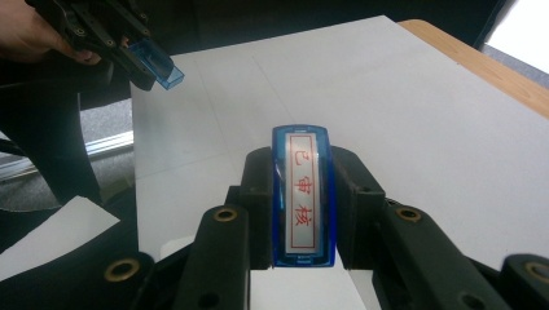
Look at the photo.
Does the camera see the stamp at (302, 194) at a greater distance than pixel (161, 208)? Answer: No.
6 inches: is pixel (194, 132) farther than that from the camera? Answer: Yes.
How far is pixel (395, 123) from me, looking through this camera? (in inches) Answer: 14.1 inches.
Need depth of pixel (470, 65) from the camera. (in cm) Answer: 46.4 centimetres.
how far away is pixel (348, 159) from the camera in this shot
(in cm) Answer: 9.2 centimetres.
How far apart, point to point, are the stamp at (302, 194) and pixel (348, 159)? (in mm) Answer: 21 millimetres.
